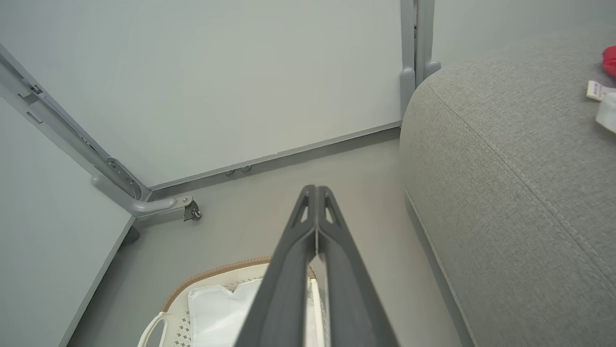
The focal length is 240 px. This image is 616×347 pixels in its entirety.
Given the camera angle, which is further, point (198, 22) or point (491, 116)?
point (198, 22)

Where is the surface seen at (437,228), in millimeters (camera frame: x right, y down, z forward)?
(191, 82, 346)

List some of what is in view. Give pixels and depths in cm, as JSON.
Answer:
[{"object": "basket", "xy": [211, 276], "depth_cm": 44.9}, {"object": "seat", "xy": [510, 169], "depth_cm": 22.2}]

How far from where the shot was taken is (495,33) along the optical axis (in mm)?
572

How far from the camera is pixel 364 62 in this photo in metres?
0.610

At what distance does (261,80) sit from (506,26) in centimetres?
63.3

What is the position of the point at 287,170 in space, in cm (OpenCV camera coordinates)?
(-7.1, -0.7, 83.3)

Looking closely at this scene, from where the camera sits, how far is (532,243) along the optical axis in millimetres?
190

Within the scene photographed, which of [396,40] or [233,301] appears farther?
[396,40]

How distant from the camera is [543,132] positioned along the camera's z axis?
216mm

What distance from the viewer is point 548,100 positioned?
233 mm

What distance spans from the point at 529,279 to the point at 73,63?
3.083 ft

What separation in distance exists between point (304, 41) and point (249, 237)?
0.537 meters

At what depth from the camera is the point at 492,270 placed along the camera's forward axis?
0.228 metres

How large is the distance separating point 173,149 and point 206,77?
0.919 ft

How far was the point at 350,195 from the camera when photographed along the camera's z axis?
2.202ft

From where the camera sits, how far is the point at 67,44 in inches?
21.18

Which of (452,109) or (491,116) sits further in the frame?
(452,109)
